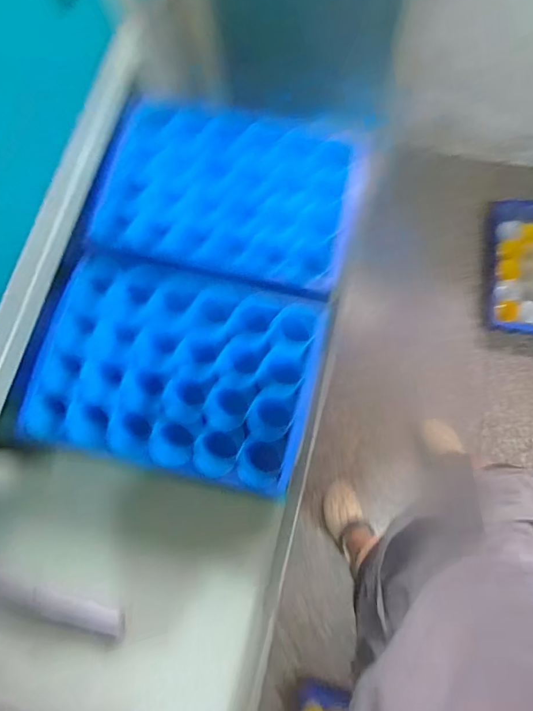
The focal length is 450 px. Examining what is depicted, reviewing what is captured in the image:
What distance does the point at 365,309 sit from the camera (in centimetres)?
133.2

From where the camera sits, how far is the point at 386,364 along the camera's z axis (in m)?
1.345

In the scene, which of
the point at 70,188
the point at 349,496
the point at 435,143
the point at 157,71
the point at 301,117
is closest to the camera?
the point at 70,188

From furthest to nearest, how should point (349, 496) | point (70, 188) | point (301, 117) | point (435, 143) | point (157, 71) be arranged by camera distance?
point (435, 143)
point (349, 496)
point (301, 117)
point (157, 71)
point (70, 188)

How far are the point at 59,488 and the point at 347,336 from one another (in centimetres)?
82.5

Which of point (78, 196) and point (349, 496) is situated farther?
point (349, 496)

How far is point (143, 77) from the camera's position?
74.2 cm

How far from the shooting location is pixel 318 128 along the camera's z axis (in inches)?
46.25

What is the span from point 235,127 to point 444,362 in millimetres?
931

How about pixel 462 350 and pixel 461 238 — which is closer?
pixel 462 350

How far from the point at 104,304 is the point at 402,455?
0.962m

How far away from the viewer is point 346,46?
100.2 cm

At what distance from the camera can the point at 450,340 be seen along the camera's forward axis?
4.418 feet

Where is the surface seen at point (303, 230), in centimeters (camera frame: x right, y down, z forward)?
(6.2, -19.8, 70.3)

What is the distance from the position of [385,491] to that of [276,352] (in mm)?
763

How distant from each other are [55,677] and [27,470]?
0.390 meters

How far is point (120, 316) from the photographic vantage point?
706mm

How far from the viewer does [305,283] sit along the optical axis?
2.263ft

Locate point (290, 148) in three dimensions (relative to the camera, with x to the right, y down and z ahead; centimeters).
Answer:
(4.2, -34.1, 72.4)

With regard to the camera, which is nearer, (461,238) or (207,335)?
(207,335)

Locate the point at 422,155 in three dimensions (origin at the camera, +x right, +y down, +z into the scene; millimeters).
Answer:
(515, -659, 1416)

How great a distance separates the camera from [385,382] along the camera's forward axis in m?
1.342

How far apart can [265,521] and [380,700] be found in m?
0.530
